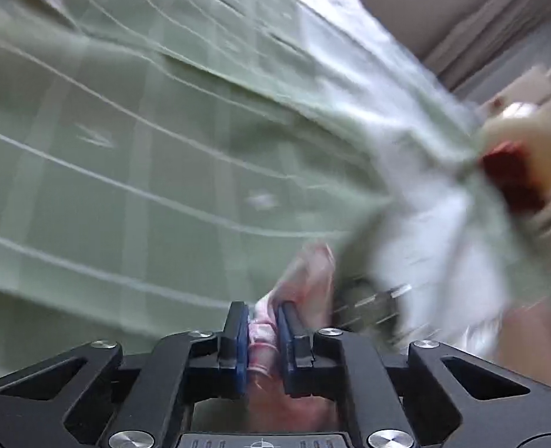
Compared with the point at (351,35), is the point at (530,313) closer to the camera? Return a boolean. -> True
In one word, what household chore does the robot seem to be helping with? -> laundry
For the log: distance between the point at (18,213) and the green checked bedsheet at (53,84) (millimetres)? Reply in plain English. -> The distance separating the point at (18,213) and the green checked bedsheet at (53,84) is roughly 78mm.
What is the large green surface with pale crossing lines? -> a bedsheet or bedspread
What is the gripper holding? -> a piece of pink fabric
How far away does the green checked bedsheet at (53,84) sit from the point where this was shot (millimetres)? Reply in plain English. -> The z-distance from the camera to the green checked bedsheet at (53,84) is 181mm.
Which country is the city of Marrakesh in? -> Morocco
